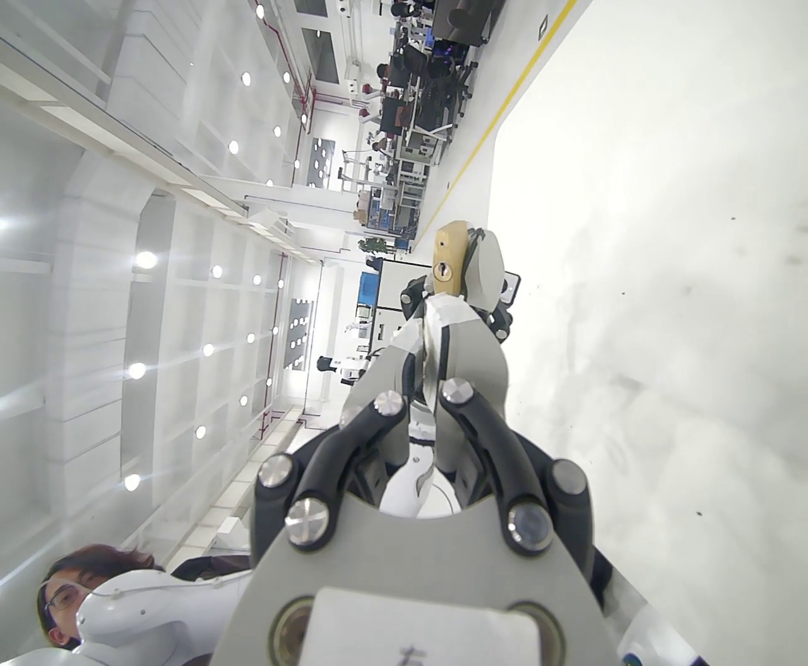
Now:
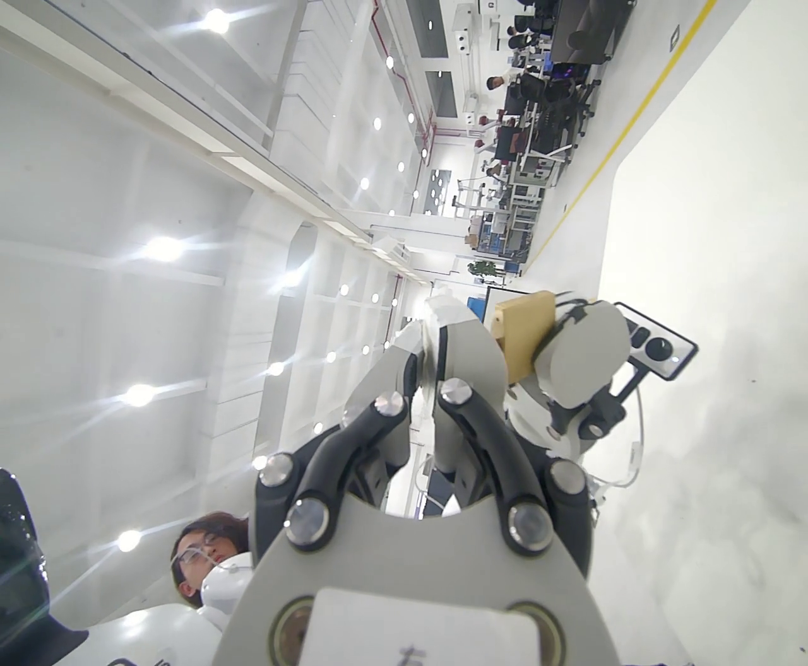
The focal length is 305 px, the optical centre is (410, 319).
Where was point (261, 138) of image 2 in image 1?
[95, 85]
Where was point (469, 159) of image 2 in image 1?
[354, 130]
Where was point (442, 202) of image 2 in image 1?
[327, 174]
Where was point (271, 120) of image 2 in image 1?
[108, 63]
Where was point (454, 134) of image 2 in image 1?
[336, 102]
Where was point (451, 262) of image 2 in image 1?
[340, 238]
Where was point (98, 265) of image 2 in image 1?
out of view
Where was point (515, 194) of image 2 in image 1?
[401, 170]
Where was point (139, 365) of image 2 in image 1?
out of view
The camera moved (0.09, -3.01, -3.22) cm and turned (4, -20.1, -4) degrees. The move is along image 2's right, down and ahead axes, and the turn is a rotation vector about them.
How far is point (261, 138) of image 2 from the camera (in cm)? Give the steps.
Match in image 1: (95, 85)
Lens distortion: too large to triangulate
Depth by eye ≈ 353.9 cm
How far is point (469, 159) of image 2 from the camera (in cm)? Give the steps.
Match in image 1: (354, 130)
Lens distortion: small
Corrected for the turn = (354, 130) rotated by (-4, 20.1, 4) degrees = (474, 158)
Shift in x = 474 - 469 = 5 px, too small to triangulate
Depth by eye ≈ 664.4 cm
